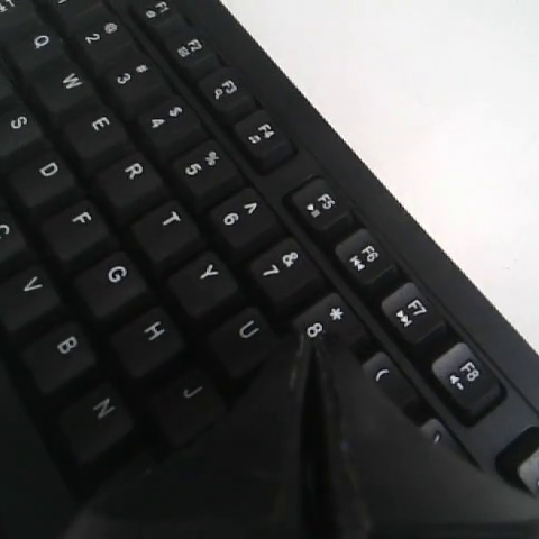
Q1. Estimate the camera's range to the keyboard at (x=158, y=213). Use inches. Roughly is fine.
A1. 6

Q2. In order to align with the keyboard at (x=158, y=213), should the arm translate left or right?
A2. left

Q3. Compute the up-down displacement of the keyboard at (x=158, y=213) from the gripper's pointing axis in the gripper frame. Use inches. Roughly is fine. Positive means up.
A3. 1

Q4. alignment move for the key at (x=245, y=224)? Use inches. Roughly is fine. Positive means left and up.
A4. (1, 1)

